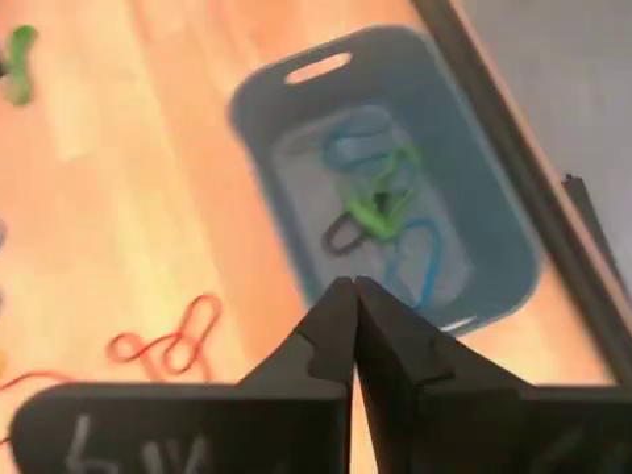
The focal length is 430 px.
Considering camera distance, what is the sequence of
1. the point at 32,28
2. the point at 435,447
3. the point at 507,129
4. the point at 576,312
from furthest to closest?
the point at 32,28 → the point at 507,129 → the point at 576,312 → the point at 435,447

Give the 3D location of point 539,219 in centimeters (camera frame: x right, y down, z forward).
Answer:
(17.3, -1.4, 33.2)

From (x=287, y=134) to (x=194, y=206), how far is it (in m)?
0.10

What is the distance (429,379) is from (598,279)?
315 mm

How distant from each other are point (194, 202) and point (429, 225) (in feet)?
0.61

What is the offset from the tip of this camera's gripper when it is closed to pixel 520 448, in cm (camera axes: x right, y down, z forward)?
(1.0, 0.1, -7.1)

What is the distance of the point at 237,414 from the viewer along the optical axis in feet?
0.11

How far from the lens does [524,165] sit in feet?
1.10

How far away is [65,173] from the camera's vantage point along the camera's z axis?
1.143 ft

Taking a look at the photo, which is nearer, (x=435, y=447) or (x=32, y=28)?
(x=435, y=447)

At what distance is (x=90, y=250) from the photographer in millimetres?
334

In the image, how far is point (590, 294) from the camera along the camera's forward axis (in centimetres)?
31.4

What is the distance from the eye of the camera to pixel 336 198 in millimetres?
337

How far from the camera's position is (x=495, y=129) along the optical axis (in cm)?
34.6

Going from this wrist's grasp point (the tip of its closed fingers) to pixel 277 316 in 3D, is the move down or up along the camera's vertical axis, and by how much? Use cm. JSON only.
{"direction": "down", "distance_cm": 4.2}

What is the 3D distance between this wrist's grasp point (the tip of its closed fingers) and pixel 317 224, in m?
0.23

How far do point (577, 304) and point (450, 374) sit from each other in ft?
1.03

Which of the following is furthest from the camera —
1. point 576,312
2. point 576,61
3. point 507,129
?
point 576,61

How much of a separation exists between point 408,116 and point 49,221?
30.3 centimetres

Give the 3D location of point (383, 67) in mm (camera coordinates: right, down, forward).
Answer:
(51, -127, 321)

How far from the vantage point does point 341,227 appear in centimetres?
33.2

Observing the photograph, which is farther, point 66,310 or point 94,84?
point 94,84

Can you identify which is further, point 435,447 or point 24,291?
point 24,291

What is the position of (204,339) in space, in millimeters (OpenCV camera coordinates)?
(-83, 76, 317)

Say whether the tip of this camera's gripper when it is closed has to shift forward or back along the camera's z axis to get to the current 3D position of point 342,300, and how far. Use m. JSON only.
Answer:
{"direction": "back", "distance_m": 0.018}

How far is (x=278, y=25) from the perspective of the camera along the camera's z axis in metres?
0.38

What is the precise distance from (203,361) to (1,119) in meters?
0.27
